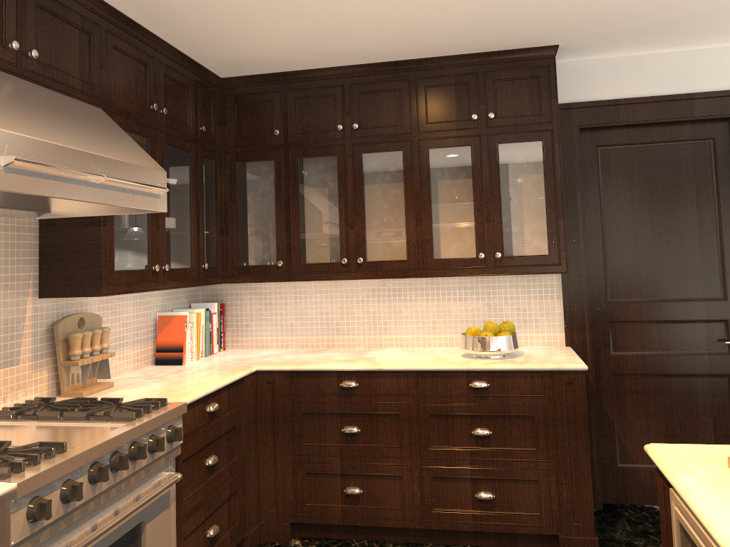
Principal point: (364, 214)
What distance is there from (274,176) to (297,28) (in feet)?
3.24

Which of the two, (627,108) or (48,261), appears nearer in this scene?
(48,261)

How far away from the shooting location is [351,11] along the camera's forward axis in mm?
2894

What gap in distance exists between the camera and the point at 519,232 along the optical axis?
3.46 meters

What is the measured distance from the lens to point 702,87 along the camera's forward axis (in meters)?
3.60

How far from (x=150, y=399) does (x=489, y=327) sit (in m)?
1.75

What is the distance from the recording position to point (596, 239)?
373 cm

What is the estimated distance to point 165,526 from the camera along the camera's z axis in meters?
2.38

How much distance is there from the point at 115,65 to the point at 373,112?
4.78ft

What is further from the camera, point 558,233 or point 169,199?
point 558,233

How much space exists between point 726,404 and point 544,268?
4.37 ft

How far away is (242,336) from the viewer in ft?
13.3

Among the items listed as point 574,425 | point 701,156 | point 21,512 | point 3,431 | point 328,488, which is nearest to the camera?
point 21,512

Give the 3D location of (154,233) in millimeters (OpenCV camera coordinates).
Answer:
(-1011, 96, 3022)

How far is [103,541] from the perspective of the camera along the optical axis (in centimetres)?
201

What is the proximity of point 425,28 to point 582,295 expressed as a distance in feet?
5.79

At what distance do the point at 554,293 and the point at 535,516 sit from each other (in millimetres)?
1216

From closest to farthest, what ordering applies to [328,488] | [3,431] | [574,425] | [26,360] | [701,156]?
[3,431] < [26,360] < [574,425] < [328,488] < [701,156]

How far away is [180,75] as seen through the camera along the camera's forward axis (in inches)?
132

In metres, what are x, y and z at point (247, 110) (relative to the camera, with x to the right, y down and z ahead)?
(-0.72, -0.63, 3.82)

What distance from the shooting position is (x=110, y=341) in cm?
313

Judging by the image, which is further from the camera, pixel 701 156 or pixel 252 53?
pixel 701 156

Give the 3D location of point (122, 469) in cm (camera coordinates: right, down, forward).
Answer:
(-78, 82, 201)
